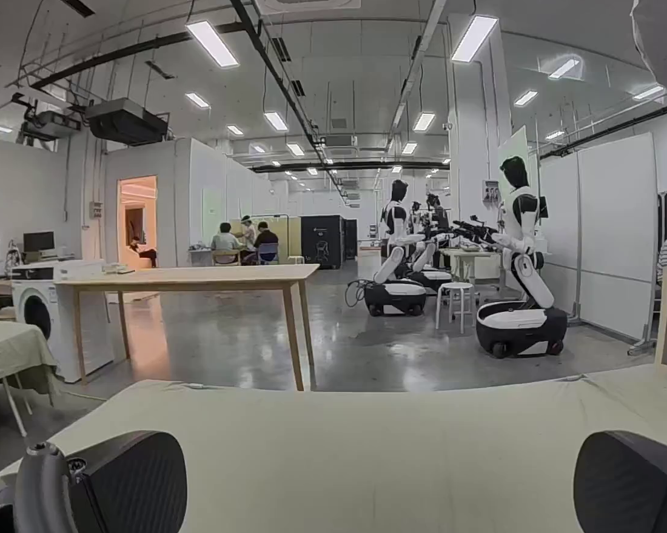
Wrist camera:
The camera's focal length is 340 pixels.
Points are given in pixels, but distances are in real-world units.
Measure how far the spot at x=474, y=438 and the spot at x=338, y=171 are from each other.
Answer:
810.6 cm
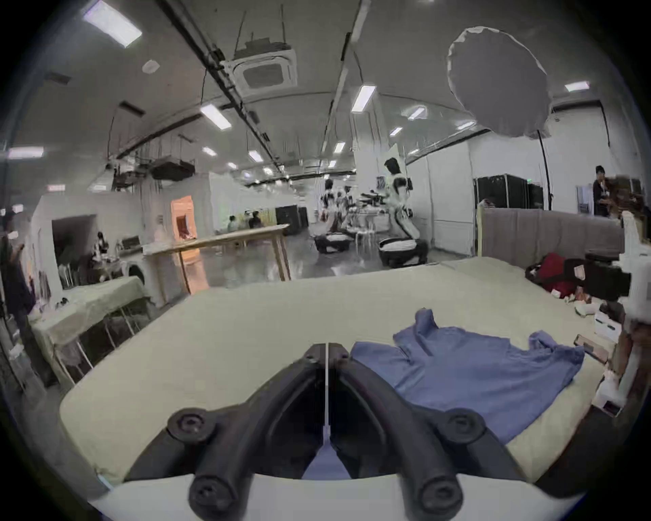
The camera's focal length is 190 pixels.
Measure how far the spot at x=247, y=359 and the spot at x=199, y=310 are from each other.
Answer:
53.0 cm
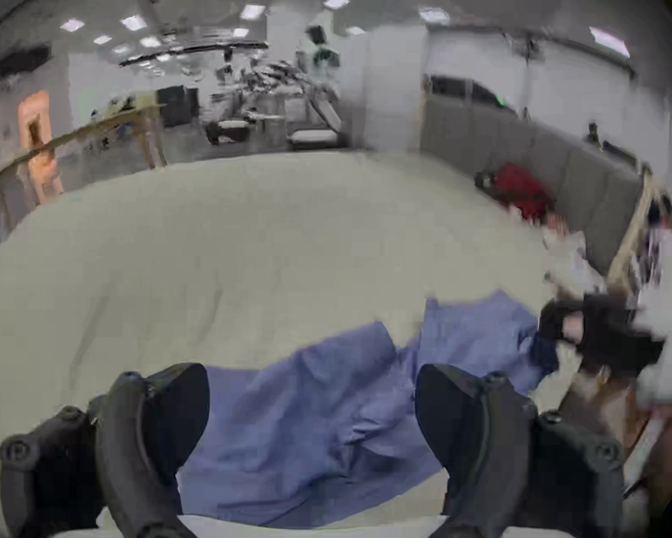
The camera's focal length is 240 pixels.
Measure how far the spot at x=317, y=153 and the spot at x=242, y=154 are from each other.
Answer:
221.0 cm
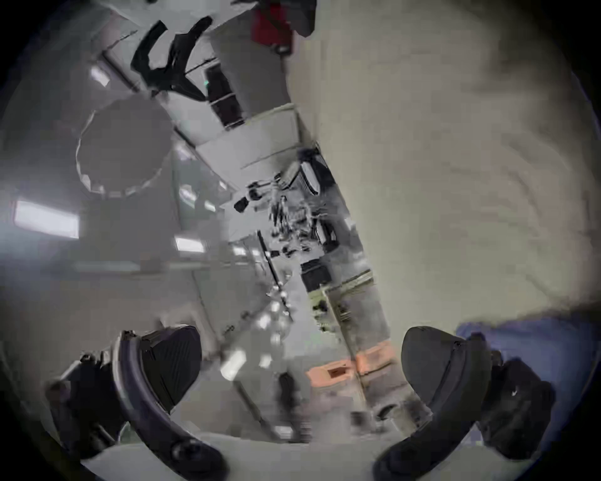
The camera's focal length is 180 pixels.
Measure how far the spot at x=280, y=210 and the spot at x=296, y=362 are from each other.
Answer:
630.3 cm
